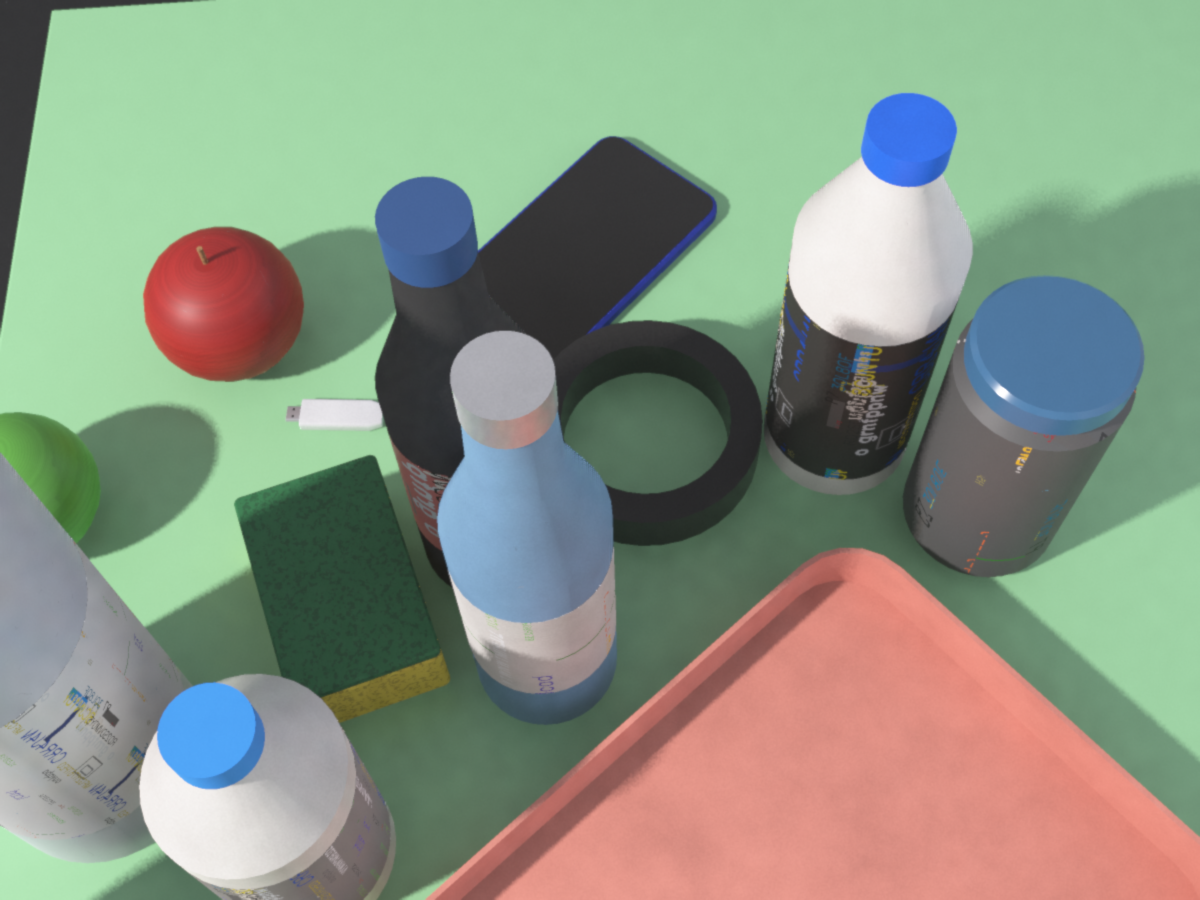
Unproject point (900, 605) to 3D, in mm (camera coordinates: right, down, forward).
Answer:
(128, 66, 611)

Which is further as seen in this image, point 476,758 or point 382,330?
point 382,330

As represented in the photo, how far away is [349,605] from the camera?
58.1 centimetres

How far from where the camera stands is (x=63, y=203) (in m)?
0.735

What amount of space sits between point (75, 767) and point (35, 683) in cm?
6.3

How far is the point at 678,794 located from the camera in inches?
22.82

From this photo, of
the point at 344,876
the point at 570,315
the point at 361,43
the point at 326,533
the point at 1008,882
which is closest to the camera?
the point at 344,876

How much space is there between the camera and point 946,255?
512mm

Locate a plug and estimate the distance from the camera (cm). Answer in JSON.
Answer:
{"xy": [336, 415], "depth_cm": 66.4}

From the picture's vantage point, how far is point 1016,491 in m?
0.548

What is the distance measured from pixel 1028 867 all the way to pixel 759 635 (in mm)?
140

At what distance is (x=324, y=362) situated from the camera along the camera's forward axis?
68.5 cm

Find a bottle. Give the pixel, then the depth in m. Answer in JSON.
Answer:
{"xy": [868, 303], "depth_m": 0.517}

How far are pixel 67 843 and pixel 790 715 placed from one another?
28.9 cm

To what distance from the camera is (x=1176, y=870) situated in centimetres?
56.1

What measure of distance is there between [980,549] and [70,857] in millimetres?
388

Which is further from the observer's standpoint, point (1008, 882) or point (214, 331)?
point (214, 331)

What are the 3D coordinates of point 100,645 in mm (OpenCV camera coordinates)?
(-165, 64, 472)

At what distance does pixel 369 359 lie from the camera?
68.6 centimetres
